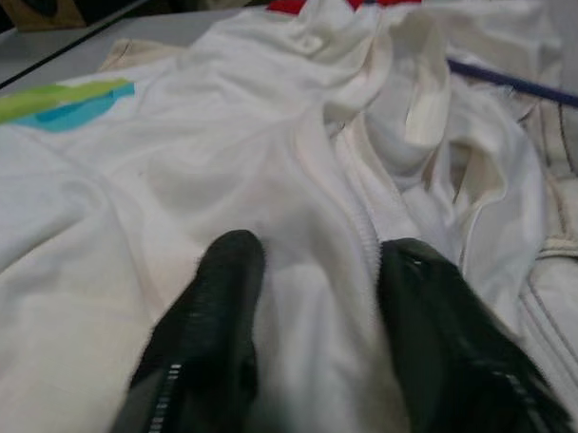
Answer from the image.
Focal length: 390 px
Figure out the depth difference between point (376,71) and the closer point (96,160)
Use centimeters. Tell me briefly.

3.4 centimetres, approximately.

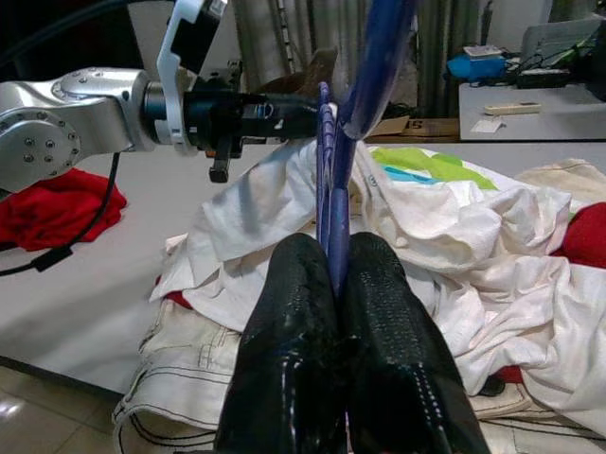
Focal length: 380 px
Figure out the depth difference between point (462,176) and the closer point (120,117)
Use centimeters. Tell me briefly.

18.8 centimetres, approximately.

